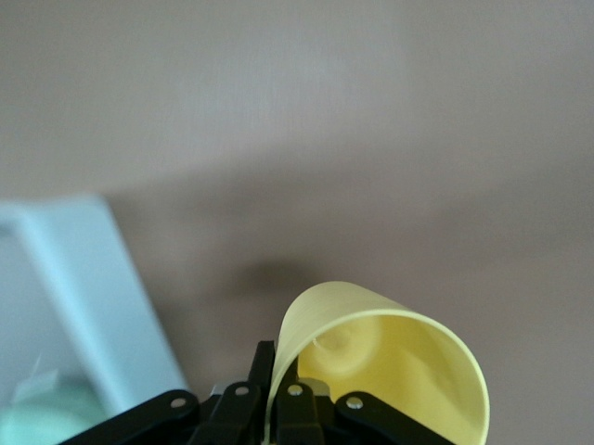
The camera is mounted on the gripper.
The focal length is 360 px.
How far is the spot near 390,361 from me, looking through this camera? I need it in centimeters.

20

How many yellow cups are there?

There is one yellow cup.

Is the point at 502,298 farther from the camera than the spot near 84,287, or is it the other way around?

point at 502,298

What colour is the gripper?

The gripper is black.

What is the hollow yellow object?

A plastic cup.

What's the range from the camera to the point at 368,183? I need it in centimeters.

29

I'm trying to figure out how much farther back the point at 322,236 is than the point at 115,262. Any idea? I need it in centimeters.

4

